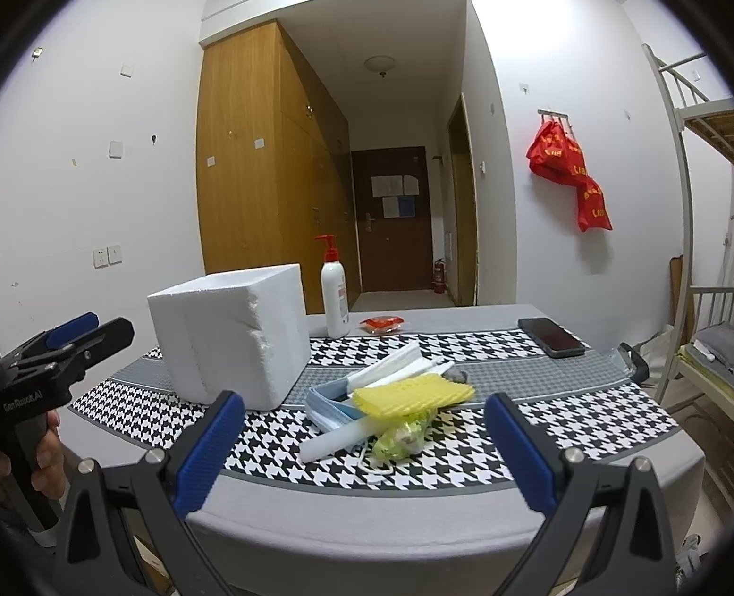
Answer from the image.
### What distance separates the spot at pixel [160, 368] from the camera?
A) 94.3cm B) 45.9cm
B

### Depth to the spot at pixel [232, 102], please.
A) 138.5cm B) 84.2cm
A

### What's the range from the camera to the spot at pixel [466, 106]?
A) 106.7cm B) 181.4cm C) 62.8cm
B

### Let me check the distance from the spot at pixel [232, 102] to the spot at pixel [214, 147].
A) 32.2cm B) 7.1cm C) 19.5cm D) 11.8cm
A

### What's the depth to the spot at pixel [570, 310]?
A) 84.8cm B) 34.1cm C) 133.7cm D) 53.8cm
C

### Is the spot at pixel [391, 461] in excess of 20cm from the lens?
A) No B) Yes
B

